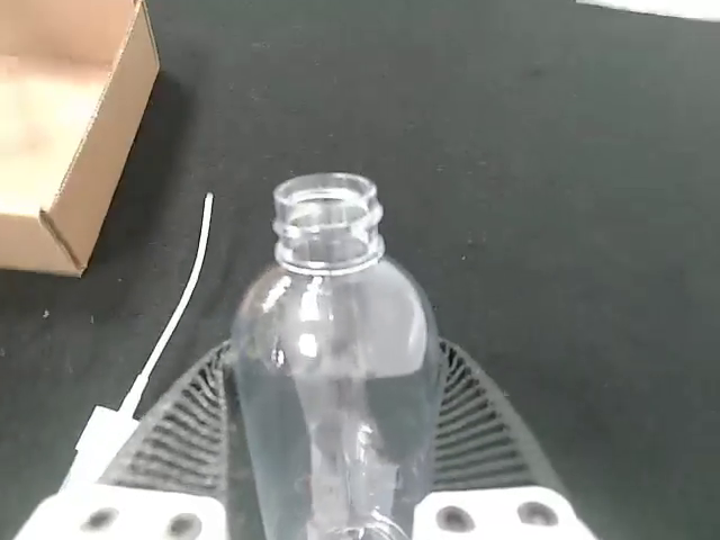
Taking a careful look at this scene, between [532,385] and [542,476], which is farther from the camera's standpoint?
[532,385]

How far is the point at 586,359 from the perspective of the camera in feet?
0.806

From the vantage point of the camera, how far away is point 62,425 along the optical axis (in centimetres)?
21.5

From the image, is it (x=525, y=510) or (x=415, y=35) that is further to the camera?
(x=415, y=35)

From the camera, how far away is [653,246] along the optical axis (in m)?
0.277

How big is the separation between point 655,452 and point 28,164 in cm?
33.8

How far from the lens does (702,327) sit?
0.844 feet

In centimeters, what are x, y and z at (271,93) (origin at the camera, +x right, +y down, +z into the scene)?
(-4.9, -10.2, 30.5)

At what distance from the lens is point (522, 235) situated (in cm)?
27.4

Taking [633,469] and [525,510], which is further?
[633,469]

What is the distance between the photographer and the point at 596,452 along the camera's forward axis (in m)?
0.227

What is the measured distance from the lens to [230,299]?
0.806 feet

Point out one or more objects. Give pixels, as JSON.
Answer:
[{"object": "open-necked bottle", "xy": [332, 293]}]

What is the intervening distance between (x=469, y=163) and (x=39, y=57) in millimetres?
262

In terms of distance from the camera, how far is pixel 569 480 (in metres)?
0.221

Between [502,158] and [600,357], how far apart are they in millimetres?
122

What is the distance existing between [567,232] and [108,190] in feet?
0.790

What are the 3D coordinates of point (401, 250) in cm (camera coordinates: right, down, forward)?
(2.4, -0.8, 26.4)
